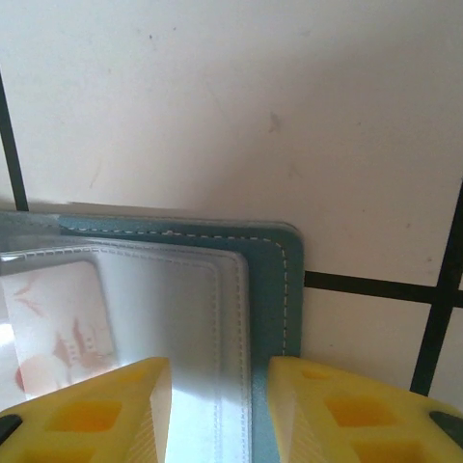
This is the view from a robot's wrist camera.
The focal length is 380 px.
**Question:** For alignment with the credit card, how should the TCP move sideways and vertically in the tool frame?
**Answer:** 0.041 metres left and 0.012 metres up

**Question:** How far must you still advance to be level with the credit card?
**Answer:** 0.005 metres

